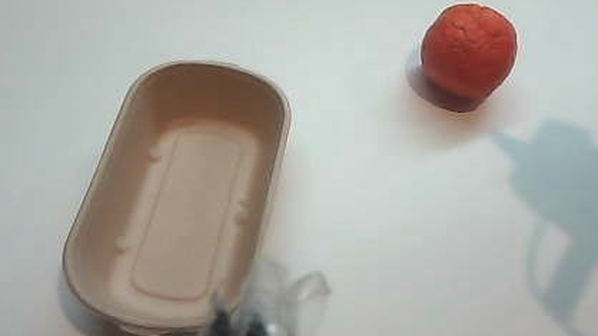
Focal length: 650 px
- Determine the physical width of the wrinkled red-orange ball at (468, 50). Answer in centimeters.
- About 6.7 centimeters.
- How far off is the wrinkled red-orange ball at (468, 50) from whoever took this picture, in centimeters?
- It's 48.5 centimeters away.
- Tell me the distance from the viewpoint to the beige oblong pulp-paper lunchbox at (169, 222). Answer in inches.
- I'd estimate 17.5 inches.
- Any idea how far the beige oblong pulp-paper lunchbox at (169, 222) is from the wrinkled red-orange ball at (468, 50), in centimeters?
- 25.0 centimeters or so.
